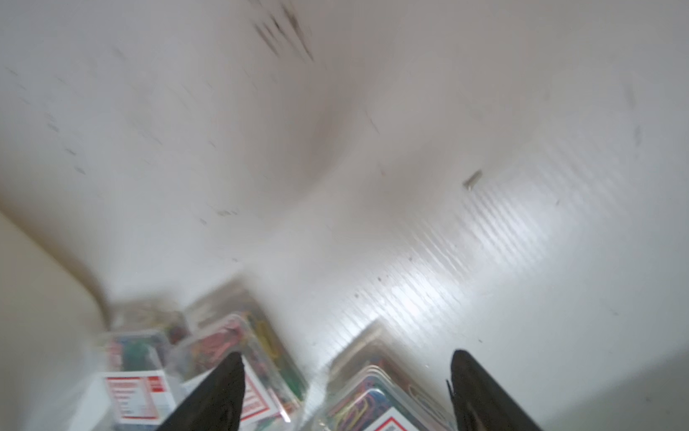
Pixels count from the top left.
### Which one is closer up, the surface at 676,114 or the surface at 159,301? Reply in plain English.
Of the surface at 676,114 and the surface at 159,301, nearest the camera position is the surface at 676,114.

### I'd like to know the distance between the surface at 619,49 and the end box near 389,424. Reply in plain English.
Straight-line distance, the surface at 619,49 to the end box near 389,424: 190 mm.

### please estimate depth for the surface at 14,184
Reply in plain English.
Measured from the camera, the surface at 14,184 is 168 mm away.

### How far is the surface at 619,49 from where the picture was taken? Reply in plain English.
The depth of the surface at 619,49 is 104 mm.

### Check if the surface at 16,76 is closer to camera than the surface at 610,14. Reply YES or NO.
NO.

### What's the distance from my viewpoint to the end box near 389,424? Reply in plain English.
The estimated depth of the end box near 389,424 from the camera is 156 mm.

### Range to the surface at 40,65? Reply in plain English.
The surface at 40,65 appears at a camera distance of 148 mm.

